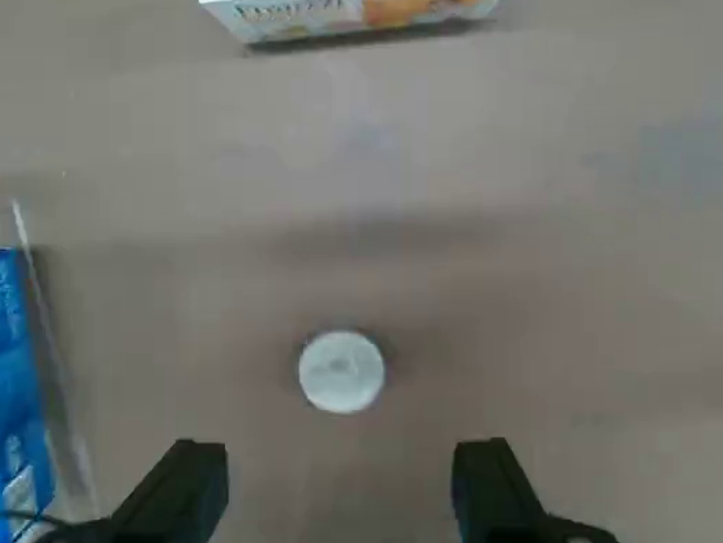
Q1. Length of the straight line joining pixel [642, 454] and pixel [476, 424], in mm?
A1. 132mm

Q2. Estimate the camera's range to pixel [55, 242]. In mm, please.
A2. 364mm

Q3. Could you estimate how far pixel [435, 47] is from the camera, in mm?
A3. 341mm

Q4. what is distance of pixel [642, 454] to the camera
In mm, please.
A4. 393mm

